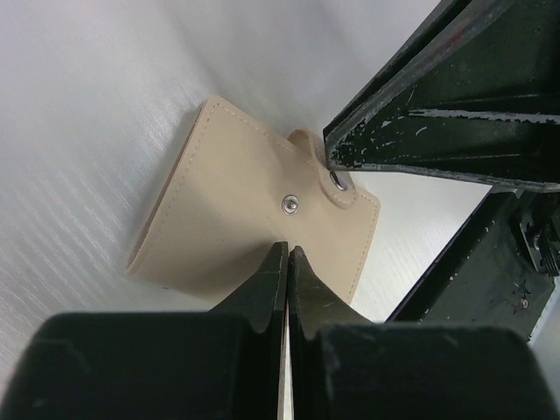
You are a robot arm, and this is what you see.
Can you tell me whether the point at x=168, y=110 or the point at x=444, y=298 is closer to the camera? It looks like the point at x=168, y=110 is nearer.
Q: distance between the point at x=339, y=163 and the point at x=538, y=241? Somewhere around 9.9 in.
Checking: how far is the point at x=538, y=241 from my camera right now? Roughly 11.3 in.
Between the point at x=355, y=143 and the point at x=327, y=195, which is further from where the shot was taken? That would be the point at x=327, y=195.
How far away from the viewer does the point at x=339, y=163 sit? It's about 5.2 in away.
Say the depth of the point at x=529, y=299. Looks like 11.4 in.
